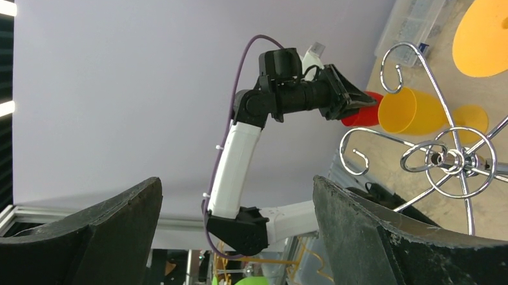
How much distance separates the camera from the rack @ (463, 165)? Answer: The camera is 20.7 centimeters from the rack.
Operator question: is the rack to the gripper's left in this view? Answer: no
